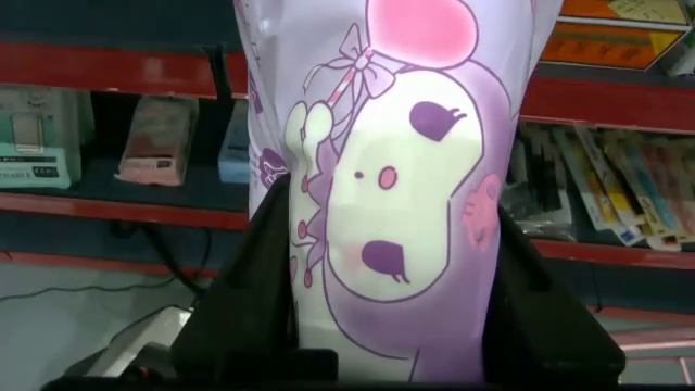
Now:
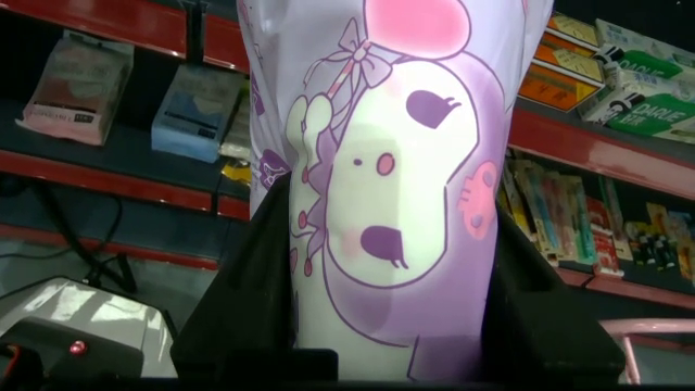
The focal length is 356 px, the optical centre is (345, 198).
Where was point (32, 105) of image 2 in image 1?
[124, 160]
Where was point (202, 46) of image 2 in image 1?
[228, 84]
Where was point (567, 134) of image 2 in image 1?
[649, 96]
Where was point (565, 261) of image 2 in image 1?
[689, 243]
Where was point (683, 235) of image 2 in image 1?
out of view
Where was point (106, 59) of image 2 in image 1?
[176, 108]
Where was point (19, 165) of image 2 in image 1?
[122, 212]
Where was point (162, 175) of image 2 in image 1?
[233, 204]
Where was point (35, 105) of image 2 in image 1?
[127, 160]
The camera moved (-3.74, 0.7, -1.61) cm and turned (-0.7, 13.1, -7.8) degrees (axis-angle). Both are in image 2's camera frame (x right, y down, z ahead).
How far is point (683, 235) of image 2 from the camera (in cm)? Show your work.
Match in image 1: out of view, so can't triangulate
Depth by eye: about 96.6 cm
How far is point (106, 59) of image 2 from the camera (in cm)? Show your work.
Match in image 1: (176, 108)
Lens distortion: small
Without the rotation = (176, 108) rotated by (0.7, -13.1, 7.8) degrees = (79, 58)
Shift in x = 79 - 106 = -27 px
Pixels from centre = 79 - 345 = -266 px
Depth = (focal length * move right - pixels from centre * move ahead) / shift = (356 * (-3.74) - (-266) * (-1.61)) / (-27) = (-1331.44 - 428.26) / (-27) = -1759.7 / (-27) = 65.2 cm
